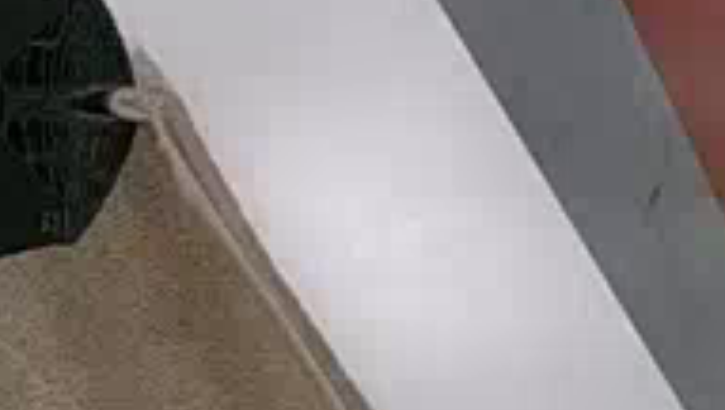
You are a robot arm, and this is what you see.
From this vantage point, how far off is pixel 74,408 in inches? Leave out the unit. Answer: 12.5
Is pixel 210,199 at less than 30 inches from the camera? True or false? Answer: True.
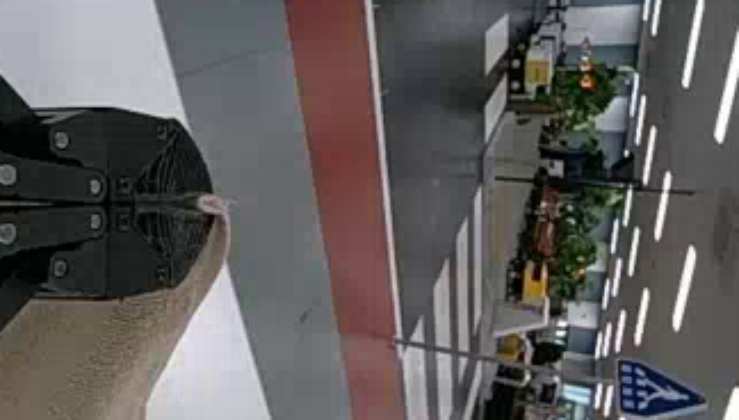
From this vantage point, how far off is pixel 147,7 in inches? Leave out the unit. Answer: 16.5
Is pixel 363,263 at less than 90 inches from the camera? True or false? Answer: False.
